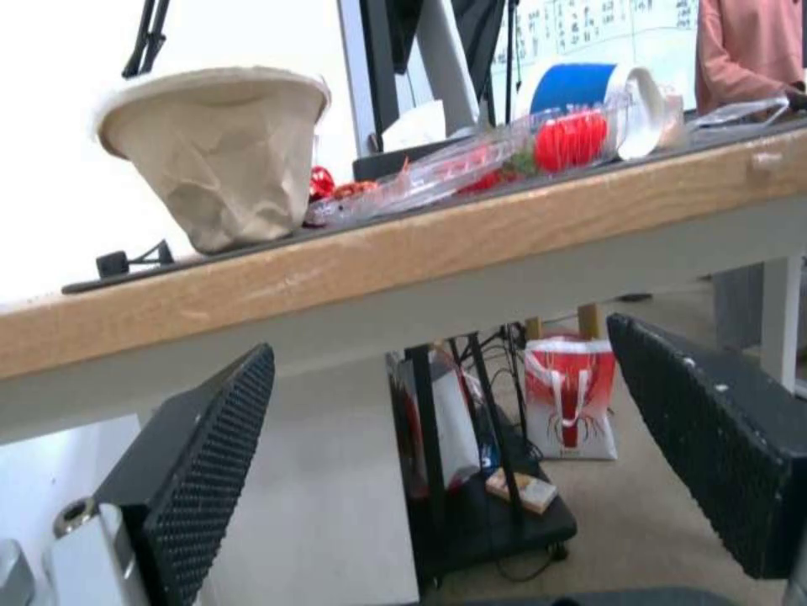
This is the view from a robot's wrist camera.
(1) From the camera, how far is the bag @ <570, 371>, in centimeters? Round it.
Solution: 135 centimeters
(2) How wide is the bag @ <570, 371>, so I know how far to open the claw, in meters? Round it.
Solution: 0.26 meters
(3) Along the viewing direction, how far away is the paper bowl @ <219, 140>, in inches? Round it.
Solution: 8 inches
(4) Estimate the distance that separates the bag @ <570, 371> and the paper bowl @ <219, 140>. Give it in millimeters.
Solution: 1324 millimeters
